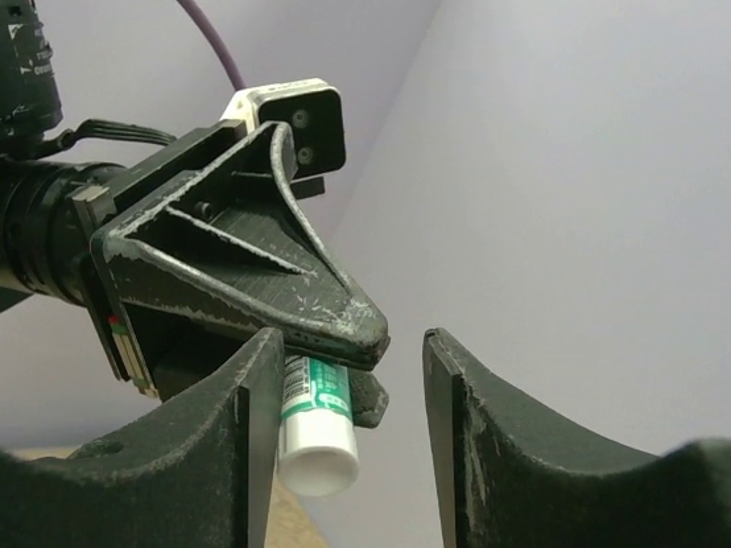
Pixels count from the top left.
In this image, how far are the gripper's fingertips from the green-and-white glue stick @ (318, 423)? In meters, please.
0.017m.
